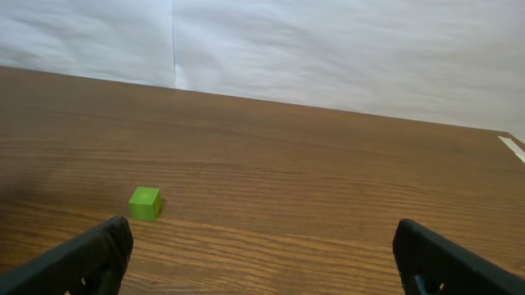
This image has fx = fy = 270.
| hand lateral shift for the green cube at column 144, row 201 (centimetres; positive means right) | -13 |
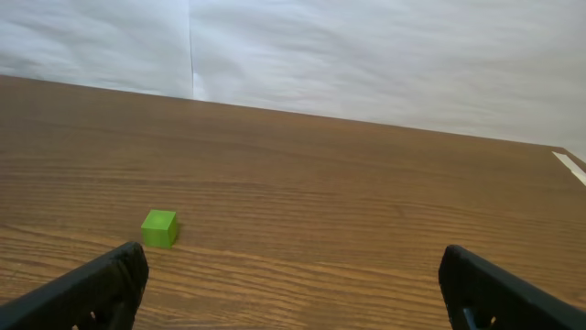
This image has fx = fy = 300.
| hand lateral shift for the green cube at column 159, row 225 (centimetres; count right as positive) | -14 |
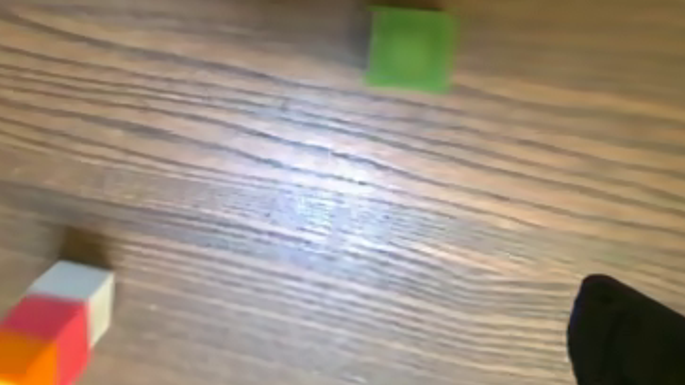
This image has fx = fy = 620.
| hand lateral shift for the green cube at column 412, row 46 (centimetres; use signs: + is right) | +5 |
